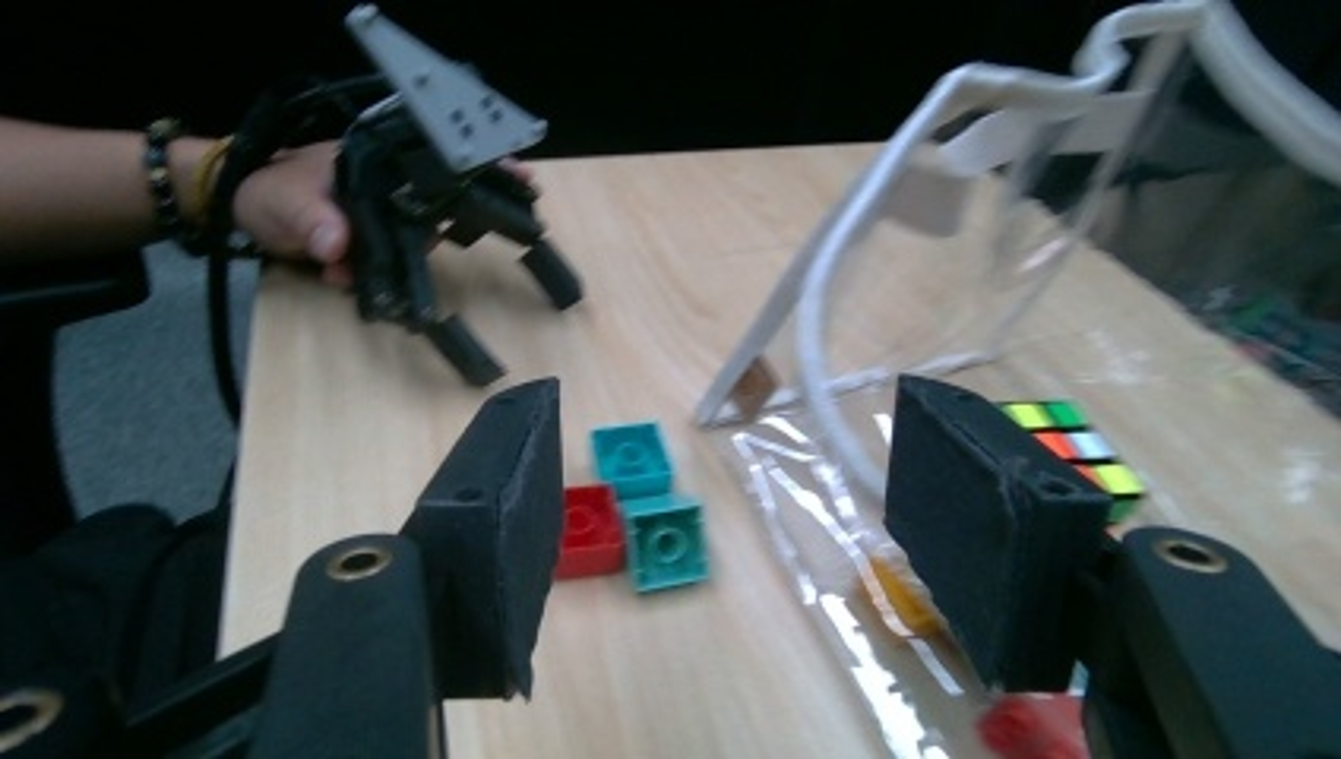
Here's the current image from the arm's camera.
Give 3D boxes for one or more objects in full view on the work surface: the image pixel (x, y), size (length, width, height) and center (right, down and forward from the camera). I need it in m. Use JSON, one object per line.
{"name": "teal toy block", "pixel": [665, 545], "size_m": [0.036, 0.031, 0.031], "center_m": [-0.004, 0.066, 0.283]}

